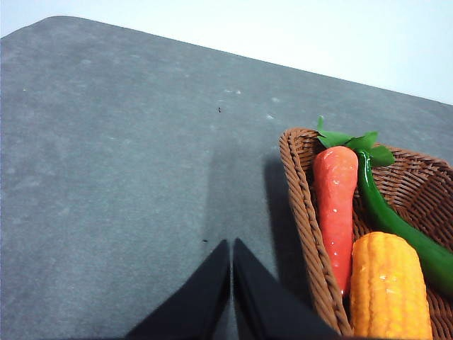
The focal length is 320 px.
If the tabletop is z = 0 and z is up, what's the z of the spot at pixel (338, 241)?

4.0 cm.

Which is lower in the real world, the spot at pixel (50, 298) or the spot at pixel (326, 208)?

The spot at pixel (50, 298).

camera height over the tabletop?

20.9 cm.

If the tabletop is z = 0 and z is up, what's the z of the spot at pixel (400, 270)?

6.1 cm.

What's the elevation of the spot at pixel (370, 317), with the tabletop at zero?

4.8 cm.

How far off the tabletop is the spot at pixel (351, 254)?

3.7 cm.

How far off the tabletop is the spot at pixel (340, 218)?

4.5 cm.

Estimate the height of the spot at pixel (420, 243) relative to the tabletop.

3.9 cm.

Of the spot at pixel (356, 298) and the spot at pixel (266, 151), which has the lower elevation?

The spot at pixel (266, 151).

